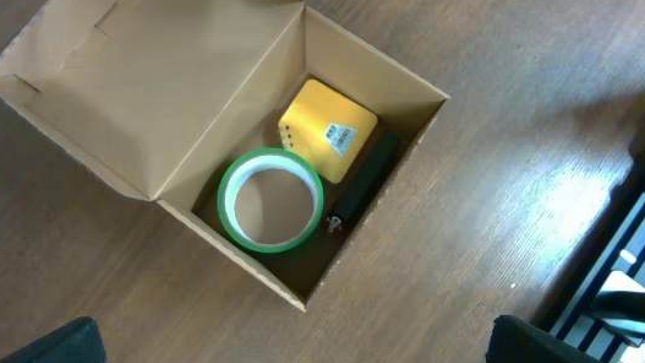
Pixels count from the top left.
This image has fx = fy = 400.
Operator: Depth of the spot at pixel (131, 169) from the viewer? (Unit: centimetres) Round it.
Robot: Around 28 cm
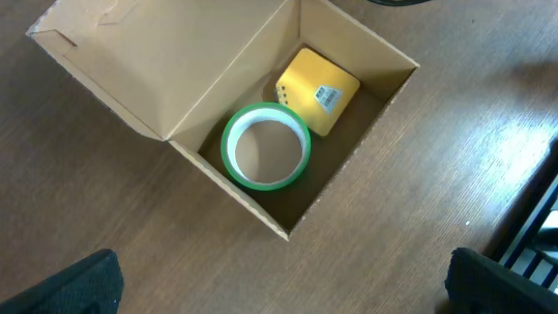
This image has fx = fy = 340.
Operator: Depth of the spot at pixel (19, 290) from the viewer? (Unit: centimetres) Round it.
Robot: Around 37 cm
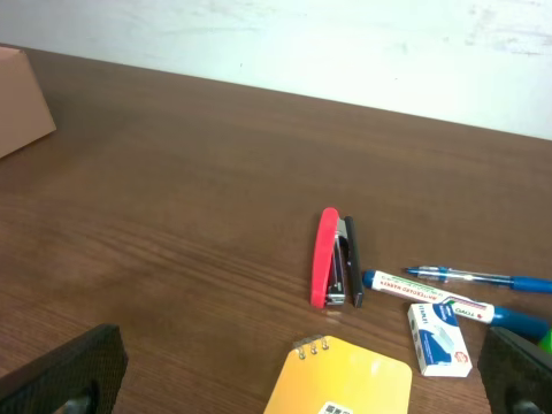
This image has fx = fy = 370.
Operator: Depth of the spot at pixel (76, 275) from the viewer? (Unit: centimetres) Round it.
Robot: Around 32 cm
